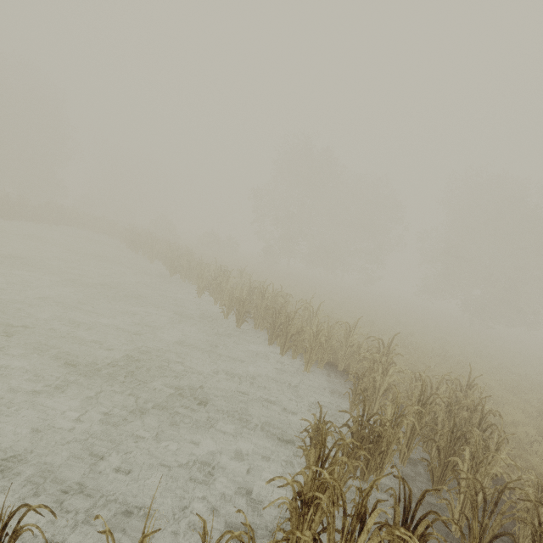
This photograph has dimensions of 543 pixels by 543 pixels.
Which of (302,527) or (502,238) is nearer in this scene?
(302,527)

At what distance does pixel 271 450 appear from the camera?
212 inches

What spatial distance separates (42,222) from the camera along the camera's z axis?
25.1m

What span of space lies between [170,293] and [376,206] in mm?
31699

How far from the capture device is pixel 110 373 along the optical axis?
6.64 metres

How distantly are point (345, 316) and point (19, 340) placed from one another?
51.2ft

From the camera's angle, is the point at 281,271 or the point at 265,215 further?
the point at 265,215

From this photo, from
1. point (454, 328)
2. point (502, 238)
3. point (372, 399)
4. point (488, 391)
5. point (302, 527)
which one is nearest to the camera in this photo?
point (302, 527)

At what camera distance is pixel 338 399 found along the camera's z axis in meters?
7.89

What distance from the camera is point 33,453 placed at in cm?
420

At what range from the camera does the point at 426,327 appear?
68.9 feet

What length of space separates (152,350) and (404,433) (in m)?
6.97

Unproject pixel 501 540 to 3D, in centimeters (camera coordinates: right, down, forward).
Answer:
(388, 453, 457)

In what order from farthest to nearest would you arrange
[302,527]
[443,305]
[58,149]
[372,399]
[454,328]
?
1. [443,305]
2. [58,149]
3. [454,328]
4. [372,399]
5. [302,527]

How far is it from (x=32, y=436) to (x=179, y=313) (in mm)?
7221

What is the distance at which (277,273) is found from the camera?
30.9 metres

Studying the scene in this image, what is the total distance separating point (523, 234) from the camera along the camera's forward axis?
2706cm

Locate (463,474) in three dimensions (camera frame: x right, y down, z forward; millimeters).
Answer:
(3127, 3307, 4418)

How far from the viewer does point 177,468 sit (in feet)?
14.8

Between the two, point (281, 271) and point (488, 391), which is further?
point (281, 271)

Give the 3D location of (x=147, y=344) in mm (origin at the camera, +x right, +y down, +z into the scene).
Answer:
(-3863, 2281, 8438)
